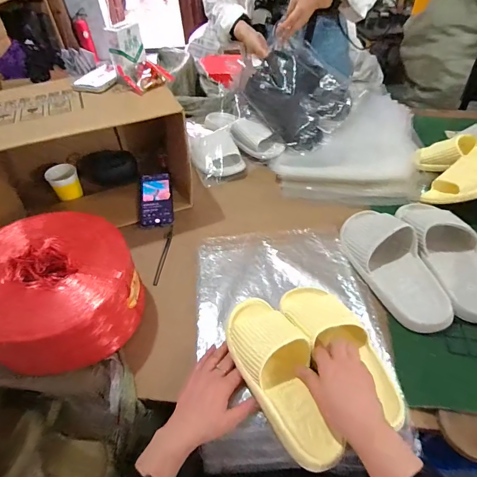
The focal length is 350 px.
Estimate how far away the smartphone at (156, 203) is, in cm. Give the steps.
Opposite edges: (156, 174), (156, 226)
Actual size across the view ≈ 12.5 cm
Apparent size = 226 − 174 = 52 px
Distance = focal length × actual size ÷ apparent size = 350 × 12.5 ÷ 52 = 84.1 cm
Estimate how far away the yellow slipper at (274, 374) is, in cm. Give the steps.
Opposite edges: (242, 302), (335, 465)
Actual size across the view ≈ 27.6 cm
Apparent size = √((335 − 242)² + (465 − 302)²) = 188 px
Distance = focal length × actual size ÷ apparent size = 350 × 27.6 ÷ 188 = 51.4 cm
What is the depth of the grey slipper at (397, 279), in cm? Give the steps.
Opposite edges: (359, 211), (439, 331)
Actual size across the view ≈ 26.5 cm
Apparent size = √((439 − 359)² + (331 − 211)²) = 144 px
Distance = focal length × actual size ÷ apparent size = 350 × 26.5 ÷ 144 = 64.4 cm
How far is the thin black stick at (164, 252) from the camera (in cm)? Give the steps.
Opposite edges: (172, 225), (155, 286)
Actual size across the view ≈ 13.3 cm
Apparent size = √((172 − 155)² + (286 − 225)²) = 63 px
Distance = focal length × actual size ÷ apparent size = 350 × 13.3 ÷ 63 = 73.9 cm
